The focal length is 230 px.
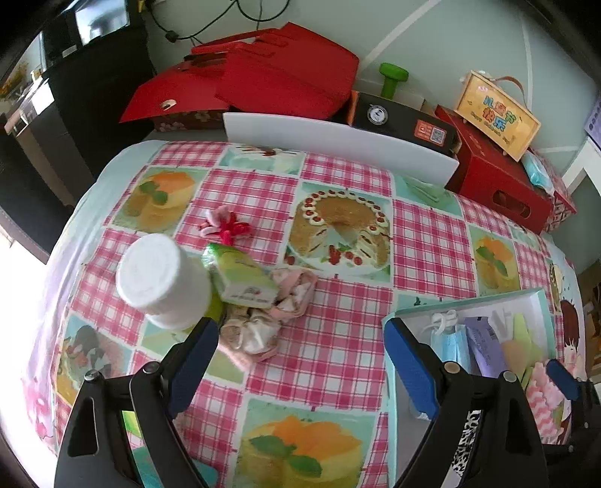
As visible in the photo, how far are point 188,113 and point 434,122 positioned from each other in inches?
21.01

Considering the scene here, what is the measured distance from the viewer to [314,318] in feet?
0.69

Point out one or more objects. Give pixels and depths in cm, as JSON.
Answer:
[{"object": "white-lidded jar", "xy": [162, 278], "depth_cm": 11.5}, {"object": "pink-red bow", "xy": [225, 225], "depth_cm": 22.9}, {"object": "green packet", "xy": [240, 278], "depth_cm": 16.1}]

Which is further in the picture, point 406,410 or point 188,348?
point 406,410

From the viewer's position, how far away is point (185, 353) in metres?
0.08

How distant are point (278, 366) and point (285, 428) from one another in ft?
0.19

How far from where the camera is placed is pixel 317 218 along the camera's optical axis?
0.26m

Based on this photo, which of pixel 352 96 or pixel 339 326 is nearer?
pixel 339 326

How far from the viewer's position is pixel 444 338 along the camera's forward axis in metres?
0.18

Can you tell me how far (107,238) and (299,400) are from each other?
303 millimetres

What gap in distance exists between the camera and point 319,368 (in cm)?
18.7

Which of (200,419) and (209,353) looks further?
(200,419)

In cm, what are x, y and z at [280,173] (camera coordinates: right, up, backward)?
(-2.5, 11.0, -28.8)

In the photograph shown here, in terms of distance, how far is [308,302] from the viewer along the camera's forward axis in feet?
0.71

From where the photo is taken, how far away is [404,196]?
28.3cm

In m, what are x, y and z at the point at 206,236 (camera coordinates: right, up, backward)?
(-0.098, 0.023, -0.230)

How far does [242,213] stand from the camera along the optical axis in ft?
0.85

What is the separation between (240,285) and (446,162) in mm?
367
